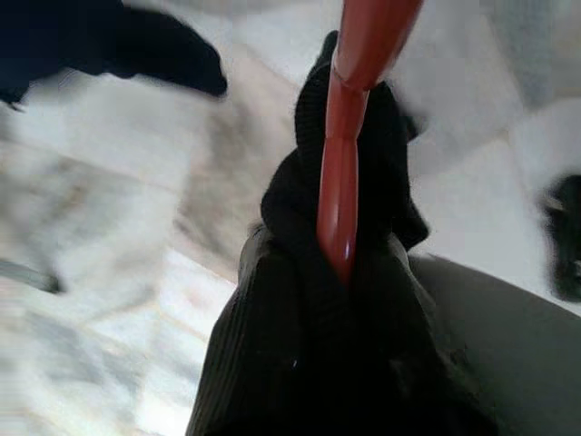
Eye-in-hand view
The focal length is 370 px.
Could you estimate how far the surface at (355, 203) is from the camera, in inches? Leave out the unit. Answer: 2.6
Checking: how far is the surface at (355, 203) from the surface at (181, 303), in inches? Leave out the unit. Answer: 27.6
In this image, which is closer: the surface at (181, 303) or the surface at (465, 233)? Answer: surface at (465, 233)
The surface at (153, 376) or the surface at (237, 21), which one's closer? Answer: surface at (237, 21)
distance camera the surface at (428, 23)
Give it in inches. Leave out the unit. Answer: 22.6
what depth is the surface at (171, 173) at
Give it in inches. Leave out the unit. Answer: 26.5
